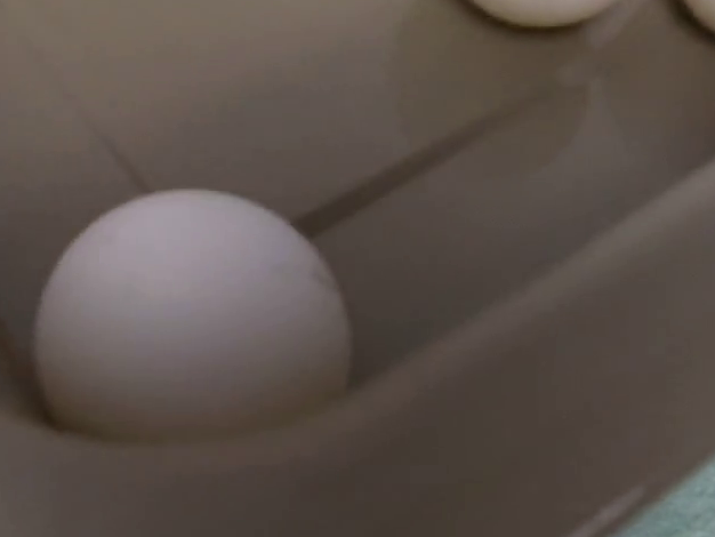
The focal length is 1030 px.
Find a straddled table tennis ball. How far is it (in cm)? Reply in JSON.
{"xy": [193, 344], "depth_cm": 11.9}
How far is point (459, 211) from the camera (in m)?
0.17
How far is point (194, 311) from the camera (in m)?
0.12
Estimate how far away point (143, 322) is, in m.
0.12
